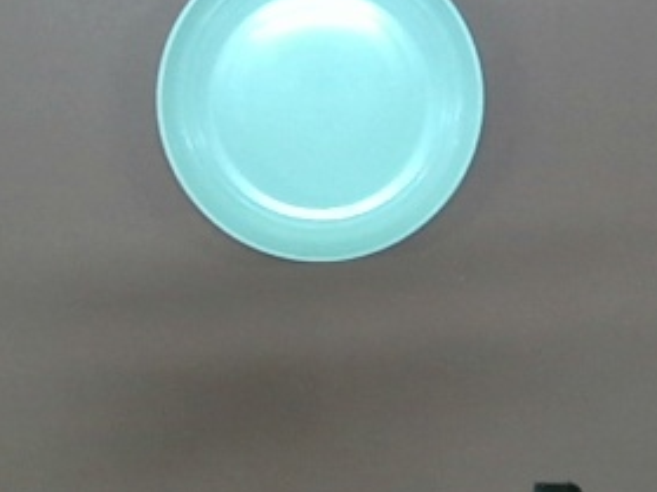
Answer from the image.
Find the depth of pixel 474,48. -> 56.0 cm
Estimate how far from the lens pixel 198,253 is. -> 58.8 cm
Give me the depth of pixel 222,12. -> 54.9 cm
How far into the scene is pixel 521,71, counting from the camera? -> 57.4 cm
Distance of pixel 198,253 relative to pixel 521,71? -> 23.6 cm
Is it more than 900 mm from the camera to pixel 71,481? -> no
